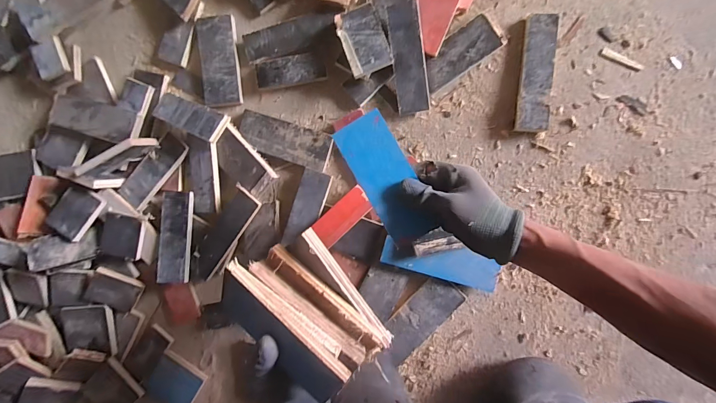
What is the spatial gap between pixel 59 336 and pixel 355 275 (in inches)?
21.85

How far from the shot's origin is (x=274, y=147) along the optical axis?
57.5 cm

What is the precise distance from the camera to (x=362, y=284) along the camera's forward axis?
54.7 cm

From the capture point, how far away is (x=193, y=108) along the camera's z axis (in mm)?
565

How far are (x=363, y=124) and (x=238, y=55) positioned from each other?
1.100 ft

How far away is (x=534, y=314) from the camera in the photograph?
1.749ft

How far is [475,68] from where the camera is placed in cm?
52.6

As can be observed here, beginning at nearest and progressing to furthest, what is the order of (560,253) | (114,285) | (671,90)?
1. (560,253)
2. (671,90)
3. (114,285)

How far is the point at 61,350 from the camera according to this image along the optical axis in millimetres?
612

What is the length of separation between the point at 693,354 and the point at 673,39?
455 mm

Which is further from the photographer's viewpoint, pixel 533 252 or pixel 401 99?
pixel 401 99

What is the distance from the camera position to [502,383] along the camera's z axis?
20.76 inches

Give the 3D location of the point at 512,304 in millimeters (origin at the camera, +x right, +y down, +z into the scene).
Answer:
(246, 164, 537)

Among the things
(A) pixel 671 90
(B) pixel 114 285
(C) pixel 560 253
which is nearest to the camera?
(C) pixel 560 253

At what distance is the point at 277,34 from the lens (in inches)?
21.91

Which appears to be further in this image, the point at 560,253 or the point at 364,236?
the point at 364,236

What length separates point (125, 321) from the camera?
0.615m

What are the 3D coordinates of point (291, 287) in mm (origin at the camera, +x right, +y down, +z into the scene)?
(-74, 97, 379)

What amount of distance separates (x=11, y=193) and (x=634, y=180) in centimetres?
104.0

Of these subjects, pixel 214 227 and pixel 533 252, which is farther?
pixel 214 227

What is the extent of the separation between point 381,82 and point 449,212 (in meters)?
0.285

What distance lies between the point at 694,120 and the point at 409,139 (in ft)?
1.345

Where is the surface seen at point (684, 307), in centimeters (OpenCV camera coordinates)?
(26.2, 8.5, 27.1)
